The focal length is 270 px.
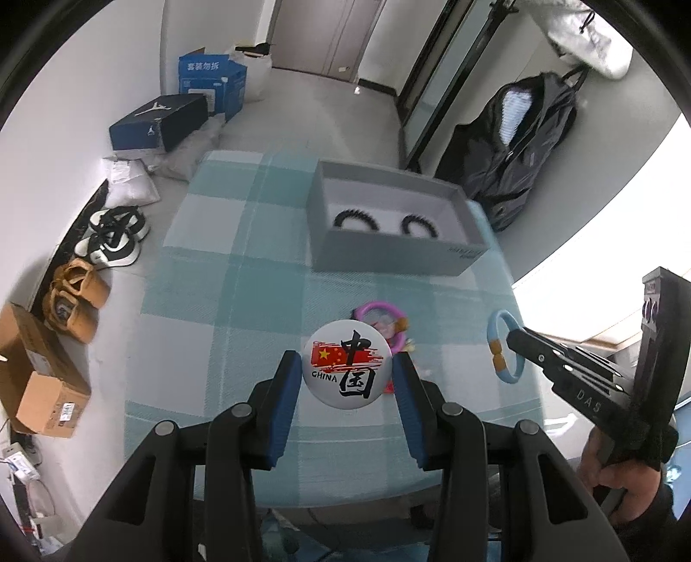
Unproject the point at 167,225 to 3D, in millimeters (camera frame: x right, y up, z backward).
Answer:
(-562, 217, -686)

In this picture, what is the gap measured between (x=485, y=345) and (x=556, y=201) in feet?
1.28

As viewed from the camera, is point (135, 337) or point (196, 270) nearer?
point (135, 337)

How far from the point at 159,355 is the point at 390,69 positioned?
2.54 metres

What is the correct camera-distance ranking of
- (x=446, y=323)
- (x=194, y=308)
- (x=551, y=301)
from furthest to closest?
(x=551, y=301) → (x=446, y=323) → (x=194, y=308)

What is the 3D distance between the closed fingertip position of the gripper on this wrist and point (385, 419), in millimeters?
111

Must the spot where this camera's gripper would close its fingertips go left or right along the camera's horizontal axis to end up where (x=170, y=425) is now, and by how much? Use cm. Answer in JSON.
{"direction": "left", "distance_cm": 5.5}

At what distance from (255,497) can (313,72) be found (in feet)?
8.67

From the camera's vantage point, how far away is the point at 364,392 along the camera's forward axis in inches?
4.58

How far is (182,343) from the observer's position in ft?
0.61

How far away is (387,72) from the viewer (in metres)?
1.69

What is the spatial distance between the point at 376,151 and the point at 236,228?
1.21m

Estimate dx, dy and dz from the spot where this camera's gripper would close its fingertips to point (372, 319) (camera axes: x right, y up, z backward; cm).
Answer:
(2.6, 1.2, -11.9)

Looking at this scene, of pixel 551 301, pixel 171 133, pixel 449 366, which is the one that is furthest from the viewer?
pixel 171 133

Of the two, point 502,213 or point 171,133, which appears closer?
point 502,213

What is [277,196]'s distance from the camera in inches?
11.27

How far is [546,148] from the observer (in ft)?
1.16

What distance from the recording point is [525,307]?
61.2cm

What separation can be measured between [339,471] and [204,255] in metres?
0.22

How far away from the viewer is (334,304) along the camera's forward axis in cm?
24.6

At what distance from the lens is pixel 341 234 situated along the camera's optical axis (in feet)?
0.69

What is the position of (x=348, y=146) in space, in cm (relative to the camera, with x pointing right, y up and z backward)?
(1.6, 73.5, -117.7)

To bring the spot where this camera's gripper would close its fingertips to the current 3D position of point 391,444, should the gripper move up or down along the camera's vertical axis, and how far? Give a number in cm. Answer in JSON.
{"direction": "down", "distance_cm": 9.2}

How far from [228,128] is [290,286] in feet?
4.00

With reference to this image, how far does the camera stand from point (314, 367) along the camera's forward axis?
0.392 feet

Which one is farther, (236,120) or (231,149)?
(236,120)

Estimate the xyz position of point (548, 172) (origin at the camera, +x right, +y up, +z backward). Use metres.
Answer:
(0.441, 0.265, -0.406)
